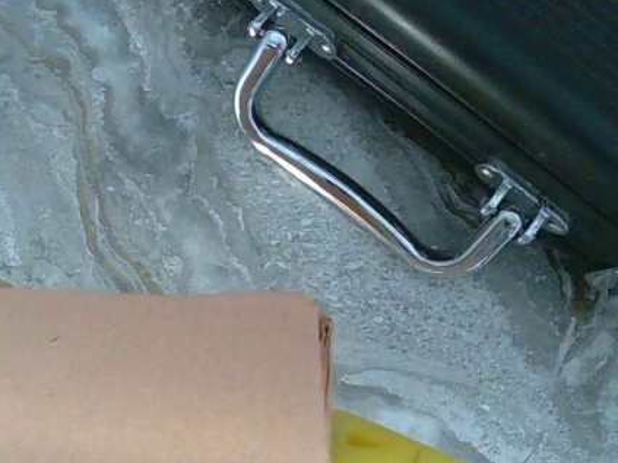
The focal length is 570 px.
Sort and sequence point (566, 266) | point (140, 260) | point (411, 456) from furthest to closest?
1. point (566, 266)
2. point (140, 260)
3. point (411, 456)

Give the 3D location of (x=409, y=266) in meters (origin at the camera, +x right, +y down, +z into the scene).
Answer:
(0.036, 0.013, 0.206)

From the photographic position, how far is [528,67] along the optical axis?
15.7 cm

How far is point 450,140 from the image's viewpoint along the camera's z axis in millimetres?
191

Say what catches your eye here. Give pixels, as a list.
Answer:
- box panel (72, 435)

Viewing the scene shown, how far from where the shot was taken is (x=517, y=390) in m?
0.204

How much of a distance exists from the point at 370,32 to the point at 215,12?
0.240 feet

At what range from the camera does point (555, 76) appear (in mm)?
157

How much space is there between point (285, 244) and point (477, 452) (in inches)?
3.82

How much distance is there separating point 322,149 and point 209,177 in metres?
0.042

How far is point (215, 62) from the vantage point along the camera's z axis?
0.689ft

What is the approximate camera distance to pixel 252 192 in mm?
202

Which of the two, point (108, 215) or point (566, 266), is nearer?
point (108, 215)

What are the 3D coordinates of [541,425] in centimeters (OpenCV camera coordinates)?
(8.2, 6.9, 20.2)

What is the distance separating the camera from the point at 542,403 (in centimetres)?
20.4

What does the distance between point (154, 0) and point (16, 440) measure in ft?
0.619

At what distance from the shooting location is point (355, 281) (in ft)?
0.663
